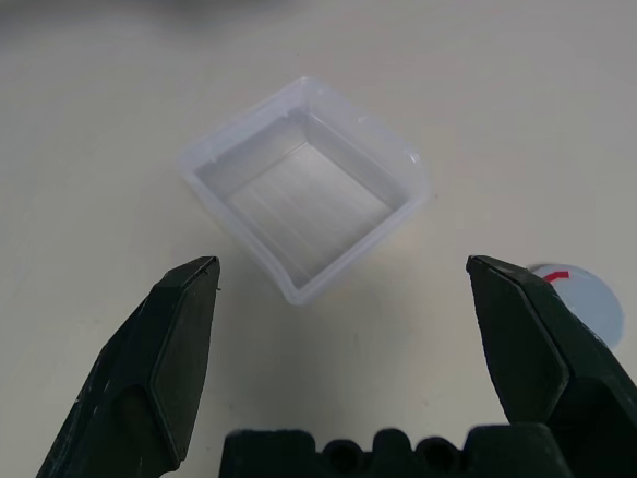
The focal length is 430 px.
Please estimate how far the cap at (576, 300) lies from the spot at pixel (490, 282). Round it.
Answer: I get 12 centimeters.
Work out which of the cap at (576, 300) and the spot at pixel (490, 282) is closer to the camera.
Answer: Closer: the spot at pixel (490, 282)
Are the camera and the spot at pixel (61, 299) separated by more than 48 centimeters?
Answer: no
